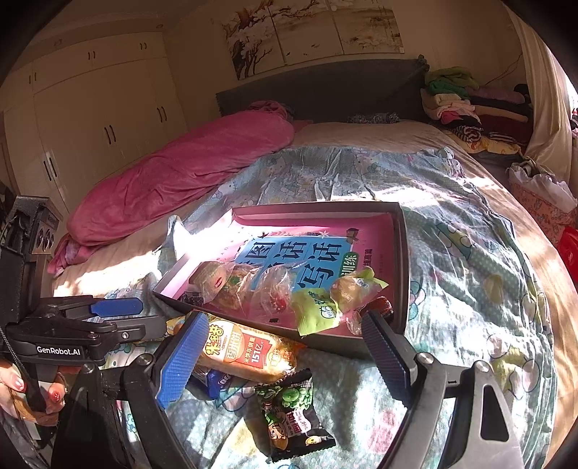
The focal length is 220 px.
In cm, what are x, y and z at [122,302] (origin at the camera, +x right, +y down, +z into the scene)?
(-17.2, 5.3, 18.1)

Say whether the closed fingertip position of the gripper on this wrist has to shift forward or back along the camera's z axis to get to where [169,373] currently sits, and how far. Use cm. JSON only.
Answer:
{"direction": "back", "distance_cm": 6.3}

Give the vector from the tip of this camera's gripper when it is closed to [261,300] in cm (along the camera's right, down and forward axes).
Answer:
(-2.6, 1.0, 8.1)

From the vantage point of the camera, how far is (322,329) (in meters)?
0.166

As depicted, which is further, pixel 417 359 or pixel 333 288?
pixel 333 288

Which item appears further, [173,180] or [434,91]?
[434,91]

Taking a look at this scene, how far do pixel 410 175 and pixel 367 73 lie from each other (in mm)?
1643

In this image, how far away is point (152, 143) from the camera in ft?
6.746

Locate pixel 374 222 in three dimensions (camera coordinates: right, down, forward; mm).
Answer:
(130, -44, 309)

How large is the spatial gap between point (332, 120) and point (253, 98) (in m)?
0.882

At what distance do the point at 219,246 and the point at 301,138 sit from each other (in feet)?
3.414

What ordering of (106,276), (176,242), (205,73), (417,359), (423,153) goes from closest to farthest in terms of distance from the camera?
(417,359) < (176,242) < (106,276) < (423,153) < (205,73)

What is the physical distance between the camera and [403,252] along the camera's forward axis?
0.743ft

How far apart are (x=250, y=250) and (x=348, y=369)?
0.759 ft

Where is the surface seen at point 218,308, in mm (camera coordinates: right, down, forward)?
(-74, 62, 229)

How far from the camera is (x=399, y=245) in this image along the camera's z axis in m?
0.251

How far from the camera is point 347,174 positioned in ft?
1.732

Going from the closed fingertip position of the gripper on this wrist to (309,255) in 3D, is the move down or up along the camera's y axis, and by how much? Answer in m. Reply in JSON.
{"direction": "up", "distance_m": 0.032}

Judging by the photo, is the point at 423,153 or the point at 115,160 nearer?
the point at 423,153

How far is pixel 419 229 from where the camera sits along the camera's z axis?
0.281 meters

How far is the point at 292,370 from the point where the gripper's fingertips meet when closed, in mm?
73

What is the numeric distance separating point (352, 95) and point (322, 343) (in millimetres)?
2035

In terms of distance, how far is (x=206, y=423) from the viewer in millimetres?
147

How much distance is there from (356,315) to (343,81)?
2.068 meters

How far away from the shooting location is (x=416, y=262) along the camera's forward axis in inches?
9.21

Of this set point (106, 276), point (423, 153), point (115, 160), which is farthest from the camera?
point (115, 160)

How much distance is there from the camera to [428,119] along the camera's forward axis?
1.319 metres
